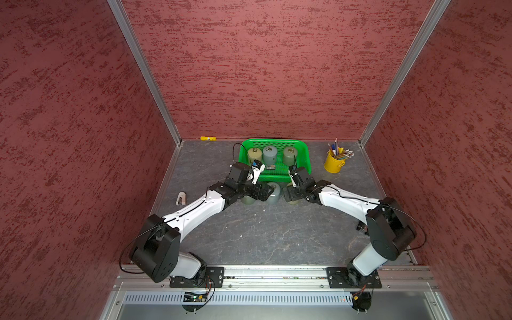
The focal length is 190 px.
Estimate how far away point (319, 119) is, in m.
1.15
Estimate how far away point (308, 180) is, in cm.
71.9
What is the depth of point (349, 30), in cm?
78.8
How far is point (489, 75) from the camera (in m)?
0.57
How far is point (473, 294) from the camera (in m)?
0.62
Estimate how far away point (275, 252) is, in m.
0.82
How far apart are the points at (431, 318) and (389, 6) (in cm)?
115.5
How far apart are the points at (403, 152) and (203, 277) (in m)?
1.01
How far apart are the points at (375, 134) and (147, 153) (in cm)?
125.7
